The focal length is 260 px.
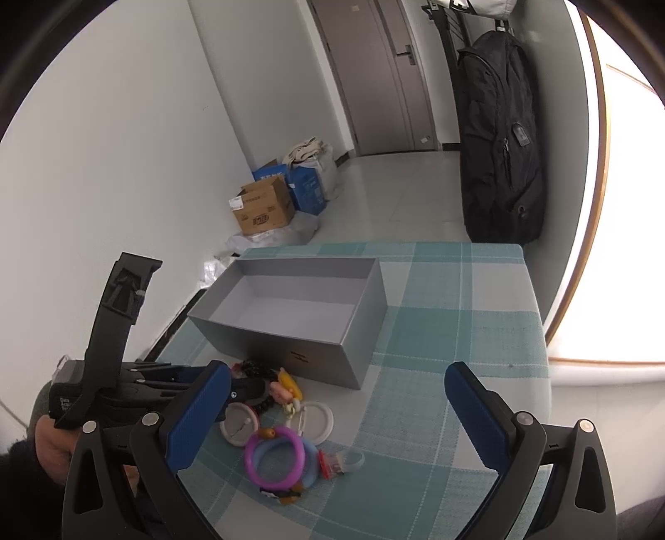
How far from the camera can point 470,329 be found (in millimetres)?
207

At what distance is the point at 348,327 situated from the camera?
0.558 feet

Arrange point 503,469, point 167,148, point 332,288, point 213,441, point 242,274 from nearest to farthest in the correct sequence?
1. point 503,469
2. point 213,441
3. point 332,288
4. point 242,274
5. point 167,148

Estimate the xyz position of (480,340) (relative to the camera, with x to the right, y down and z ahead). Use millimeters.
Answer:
(123, 45, 195)

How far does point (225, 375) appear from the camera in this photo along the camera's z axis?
95 mm

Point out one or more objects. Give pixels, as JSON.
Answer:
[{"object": "purple ring", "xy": [274, 457]}]

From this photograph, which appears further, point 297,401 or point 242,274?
point 242,274

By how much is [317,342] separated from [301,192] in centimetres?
130.2

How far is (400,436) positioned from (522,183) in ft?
1.385

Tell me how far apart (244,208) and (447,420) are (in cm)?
122.5

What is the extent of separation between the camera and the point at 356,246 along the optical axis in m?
0.361

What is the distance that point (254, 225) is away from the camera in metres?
1.199

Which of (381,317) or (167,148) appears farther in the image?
(167,148)

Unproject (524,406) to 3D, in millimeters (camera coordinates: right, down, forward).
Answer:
(137, 87, 138)

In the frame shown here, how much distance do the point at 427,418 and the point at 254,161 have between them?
1.567 m

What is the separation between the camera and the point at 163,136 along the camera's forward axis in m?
0.785

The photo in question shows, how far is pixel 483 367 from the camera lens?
0.175m

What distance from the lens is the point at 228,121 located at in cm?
107.3
